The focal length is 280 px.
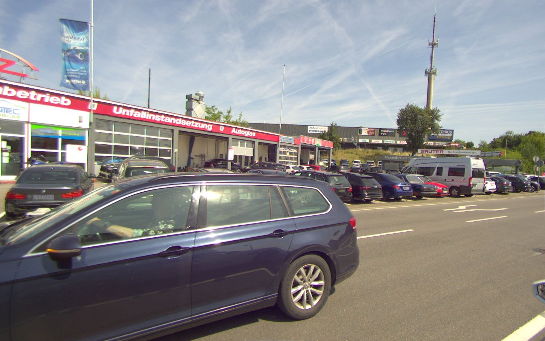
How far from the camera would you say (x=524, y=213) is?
10781 mm

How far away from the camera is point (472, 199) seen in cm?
1624

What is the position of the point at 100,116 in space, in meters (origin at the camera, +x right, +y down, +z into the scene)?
(-10.54, -3.27, 16.97)

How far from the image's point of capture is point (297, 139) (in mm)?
35071

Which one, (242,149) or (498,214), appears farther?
(242,149)

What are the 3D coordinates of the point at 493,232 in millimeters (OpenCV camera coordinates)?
(5558, 1457, 7094)

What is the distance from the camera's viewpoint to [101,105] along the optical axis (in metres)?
16.8

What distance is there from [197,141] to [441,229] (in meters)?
26.4

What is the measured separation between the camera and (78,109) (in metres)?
15.9

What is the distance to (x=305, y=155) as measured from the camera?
45.4 metres

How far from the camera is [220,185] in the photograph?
2.82 meters

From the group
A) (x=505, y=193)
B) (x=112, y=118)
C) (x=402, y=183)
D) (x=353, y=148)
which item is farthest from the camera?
(x=353, y=148)

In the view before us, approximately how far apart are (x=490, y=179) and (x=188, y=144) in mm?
27357

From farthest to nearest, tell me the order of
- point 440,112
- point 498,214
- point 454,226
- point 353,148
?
point 353,148 → point 440,112 → point 498,214 → point 454,226

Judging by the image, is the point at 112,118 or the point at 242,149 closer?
the point at 112,118

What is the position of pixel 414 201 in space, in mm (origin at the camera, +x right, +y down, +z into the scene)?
(7258, 1427, 14456)

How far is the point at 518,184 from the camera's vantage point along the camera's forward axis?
968 inches

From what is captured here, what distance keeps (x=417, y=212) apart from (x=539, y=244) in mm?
4320

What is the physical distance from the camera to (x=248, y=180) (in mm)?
2833

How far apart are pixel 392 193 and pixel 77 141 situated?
17.4 metres

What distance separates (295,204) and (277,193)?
4.55 ft

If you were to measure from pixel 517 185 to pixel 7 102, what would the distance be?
1433 inches

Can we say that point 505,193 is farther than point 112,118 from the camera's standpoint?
Yes
